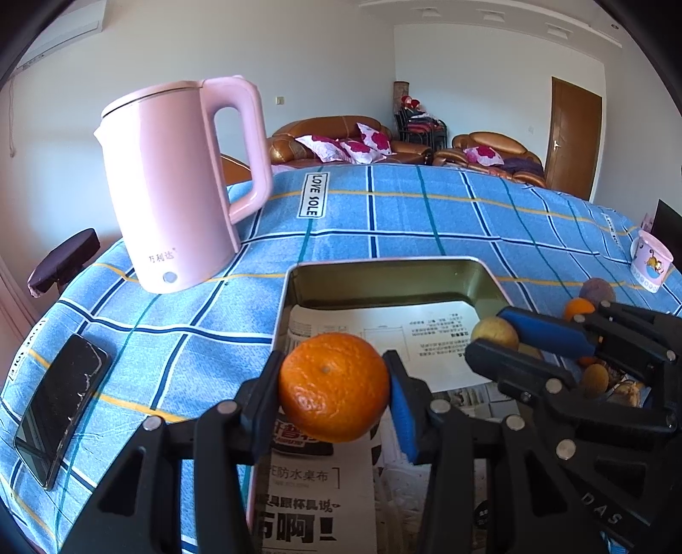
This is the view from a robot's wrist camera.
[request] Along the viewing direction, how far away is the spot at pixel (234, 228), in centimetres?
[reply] It's about 29.1 centimetres away.
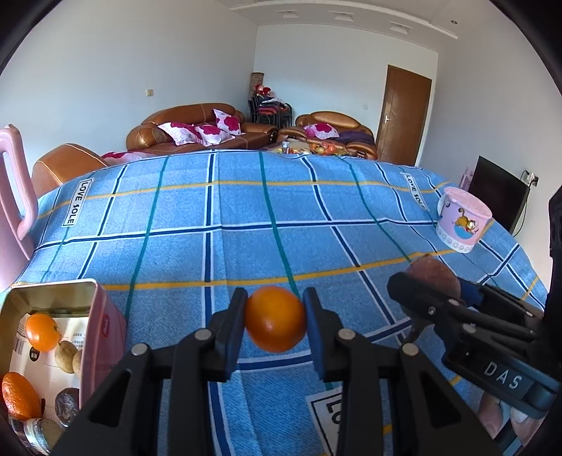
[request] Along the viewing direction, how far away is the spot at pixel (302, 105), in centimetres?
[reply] It's about 352.4 centimetres away.
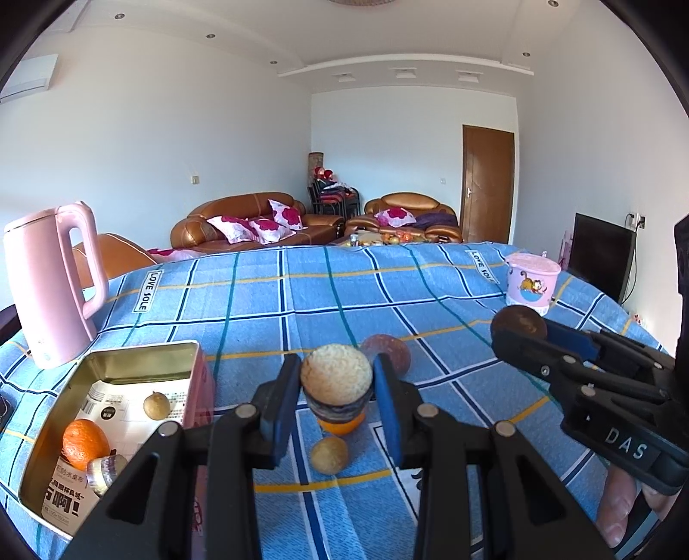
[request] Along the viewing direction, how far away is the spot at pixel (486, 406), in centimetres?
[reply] It's about 19.5 centimetres away.
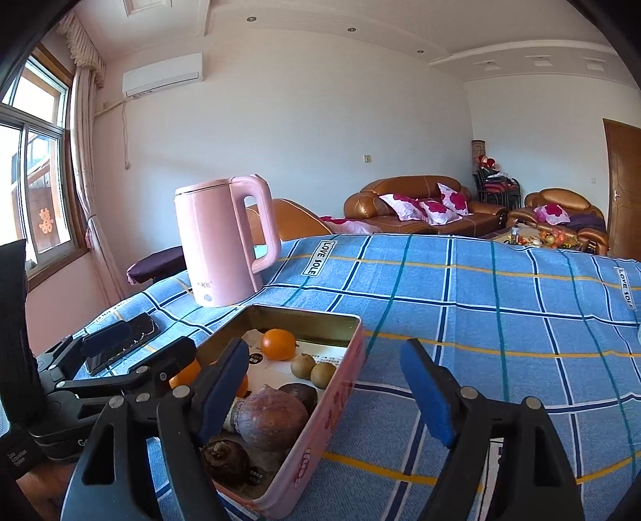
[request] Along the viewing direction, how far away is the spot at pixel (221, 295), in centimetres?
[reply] It's about 39.7 centimetres away.
